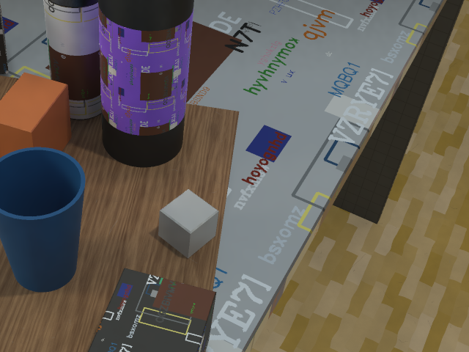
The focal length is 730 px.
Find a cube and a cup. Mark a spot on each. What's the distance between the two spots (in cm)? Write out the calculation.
Cube: at (187, 223), depth ≈ 58.4 cm
Cup: at (45, 236), depth ≈ 50.6 cm
Offset across the image ≈ 9.4 cm
Depth offset = 58.4 - 50.6 = 7.8 cm
Straight-line distance = √(offset across the image² + depth offset²) = √(9.4² + 7.8²) = 12.2 cm
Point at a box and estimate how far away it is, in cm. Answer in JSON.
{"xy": [34, 115], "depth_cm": 60.7}
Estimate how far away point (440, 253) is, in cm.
152.7
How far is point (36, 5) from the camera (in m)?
0.83
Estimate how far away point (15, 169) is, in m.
0.54
